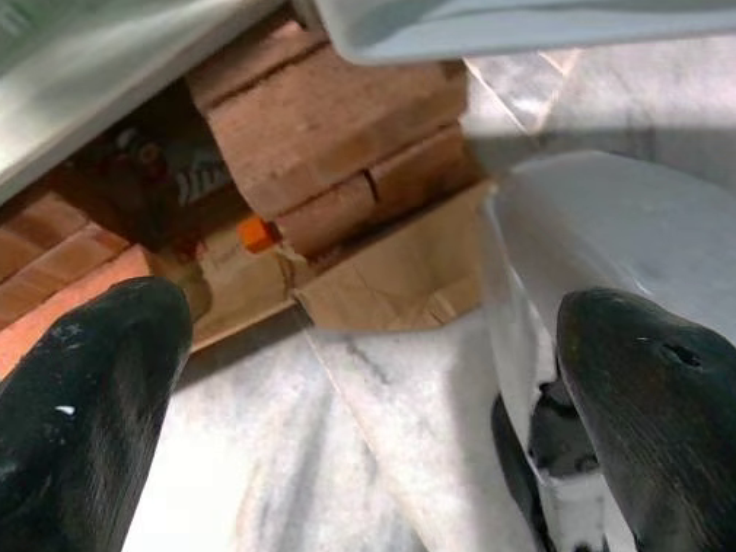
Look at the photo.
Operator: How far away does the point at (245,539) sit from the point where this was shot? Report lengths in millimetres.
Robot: 588
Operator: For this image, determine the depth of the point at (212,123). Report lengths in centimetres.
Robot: 49.8
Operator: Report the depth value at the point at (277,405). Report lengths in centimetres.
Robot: 62.3
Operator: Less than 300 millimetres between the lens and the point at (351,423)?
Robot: Nope
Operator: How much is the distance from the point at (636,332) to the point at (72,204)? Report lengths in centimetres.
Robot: 56.1
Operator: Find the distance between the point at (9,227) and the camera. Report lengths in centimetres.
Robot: 51.8
